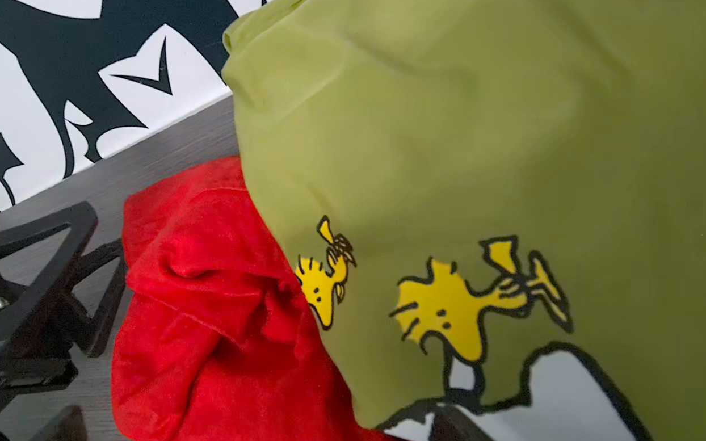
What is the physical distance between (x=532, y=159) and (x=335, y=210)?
0.071 metres

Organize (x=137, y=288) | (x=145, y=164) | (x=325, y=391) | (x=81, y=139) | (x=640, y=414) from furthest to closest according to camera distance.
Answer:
1. (x=81, y=139)
2. (x=145, y=164)
3. (x=137, y=288)
4. (x=325, y=391)
5. (x=640, y=414)

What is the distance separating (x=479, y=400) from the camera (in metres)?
0.124

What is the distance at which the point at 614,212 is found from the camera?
0.134m

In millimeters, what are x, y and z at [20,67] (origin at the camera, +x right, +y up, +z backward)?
(-352, 154, -333)

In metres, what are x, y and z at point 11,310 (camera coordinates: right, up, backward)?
(-0.166, -0.042, -0.155)

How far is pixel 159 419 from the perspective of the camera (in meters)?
0.165

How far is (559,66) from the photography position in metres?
0.156

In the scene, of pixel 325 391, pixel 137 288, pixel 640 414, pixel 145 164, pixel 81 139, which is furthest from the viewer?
pixel 81 139

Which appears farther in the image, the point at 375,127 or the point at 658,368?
the point at 375,127

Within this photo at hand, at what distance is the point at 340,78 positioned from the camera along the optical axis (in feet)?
0.616

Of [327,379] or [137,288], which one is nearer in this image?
[327,379]

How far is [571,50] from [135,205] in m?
0.246

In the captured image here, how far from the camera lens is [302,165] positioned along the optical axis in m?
0.180

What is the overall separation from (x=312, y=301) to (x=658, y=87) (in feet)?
0.459

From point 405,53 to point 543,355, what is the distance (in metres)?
0.130

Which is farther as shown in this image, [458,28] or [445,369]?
[458,28]

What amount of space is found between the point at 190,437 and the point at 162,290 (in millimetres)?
71

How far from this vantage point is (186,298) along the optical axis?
18.7 cm

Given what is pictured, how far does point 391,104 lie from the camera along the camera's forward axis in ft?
0.571

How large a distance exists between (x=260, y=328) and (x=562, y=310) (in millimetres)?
131

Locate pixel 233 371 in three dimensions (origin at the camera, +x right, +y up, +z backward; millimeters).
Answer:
(-57, -66, -172)

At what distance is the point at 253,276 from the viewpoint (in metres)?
0.194
